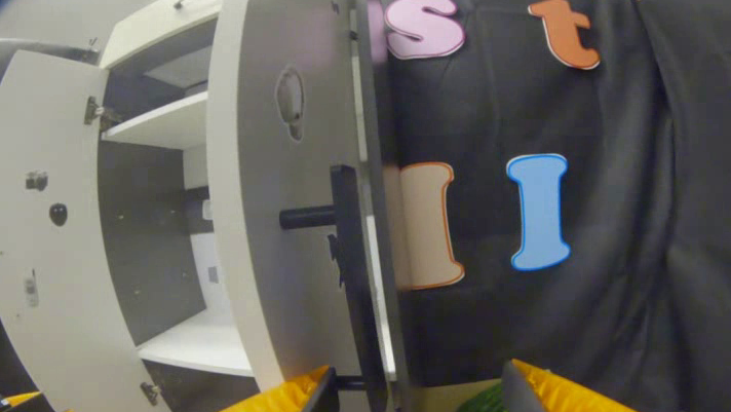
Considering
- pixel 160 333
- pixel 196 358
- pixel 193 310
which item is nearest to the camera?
pixel 196 358

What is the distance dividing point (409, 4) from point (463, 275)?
2.537ft

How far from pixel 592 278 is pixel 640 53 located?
70.1 cm

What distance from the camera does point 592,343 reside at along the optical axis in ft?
2.013

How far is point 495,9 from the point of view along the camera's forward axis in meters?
0.641

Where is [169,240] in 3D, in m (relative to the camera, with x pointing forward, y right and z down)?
(0.637, -0.442, 0.076)

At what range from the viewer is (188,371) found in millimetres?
567

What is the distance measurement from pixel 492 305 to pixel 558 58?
69.7 cm

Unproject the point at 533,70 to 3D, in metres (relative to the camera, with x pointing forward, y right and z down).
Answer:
(0.630, 0.372, -0.370)

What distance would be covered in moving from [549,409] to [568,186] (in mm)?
682

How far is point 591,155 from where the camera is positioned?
0.612 meters

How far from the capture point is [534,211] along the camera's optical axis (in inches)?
25.46

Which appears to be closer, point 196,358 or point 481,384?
point 196,358

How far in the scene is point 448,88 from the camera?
67.6 centimetres

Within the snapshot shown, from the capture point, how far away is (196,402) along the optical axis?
54.7 cm

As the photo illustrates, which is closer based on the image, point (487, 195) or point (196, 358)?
point (196, 358)

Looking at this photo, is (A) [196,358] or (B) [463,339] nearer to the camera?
(A) [196,358]

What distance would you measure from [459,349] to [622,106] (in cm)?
79.9

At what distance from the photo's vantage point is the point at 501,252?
2.187 ft

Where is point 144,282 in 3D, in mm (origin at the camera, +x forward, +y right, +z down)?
(528, -449, 154)

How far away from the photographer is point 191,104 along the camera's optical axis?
0.437 m

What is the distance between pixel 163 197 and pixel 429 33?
0.739m

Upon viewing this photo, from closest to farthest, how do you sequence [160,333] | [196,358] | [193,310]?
[196,358]
[160,333]
[193,310]
